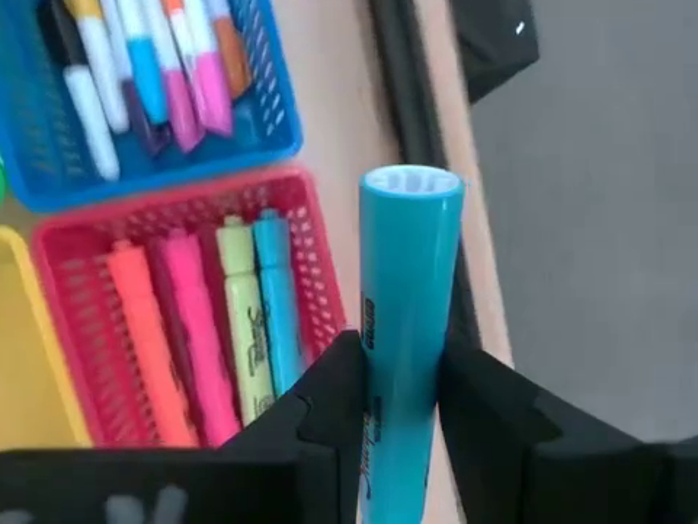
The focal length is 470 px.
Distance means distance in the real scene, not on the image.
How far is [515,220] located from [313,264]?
1071mm

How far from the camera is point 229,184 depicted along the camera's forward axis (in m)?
0.190

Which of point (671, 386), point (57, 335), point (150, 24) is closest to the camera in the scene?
point (57, 335)

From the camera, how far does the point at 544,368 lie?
1.247 metres

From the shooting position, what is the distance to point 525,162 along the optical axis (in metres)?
1.186

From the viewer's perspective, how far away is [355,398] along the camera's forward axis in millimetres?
76

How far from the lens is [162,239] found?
0.231 metres

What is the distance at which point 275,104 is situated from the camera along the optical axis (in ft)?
0.687

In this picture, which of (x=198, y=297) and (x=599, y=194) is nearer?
(x=198, y=297)

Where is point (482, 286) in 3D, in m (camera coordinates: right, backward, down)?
(0.077, -0.272, 0.014)

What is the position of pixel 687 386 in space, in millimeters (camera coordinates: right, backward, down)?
(990, -1359, 365)

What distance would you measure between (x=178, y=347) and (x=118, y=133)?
0.358ft

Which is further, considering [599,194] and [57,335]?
[599,194]

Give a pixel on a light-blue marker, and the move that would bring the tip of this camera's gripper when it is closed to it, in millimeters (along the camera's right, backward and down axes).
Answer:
(406, 277), offset (-2, 28, -17)

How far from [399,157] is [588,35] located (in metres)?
1.224

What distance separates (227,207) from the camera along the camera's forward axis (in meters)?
0.216

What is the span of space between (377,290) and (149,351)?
0.181 meters

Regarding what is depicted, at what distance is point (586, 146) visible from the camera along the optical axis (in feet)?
4.012
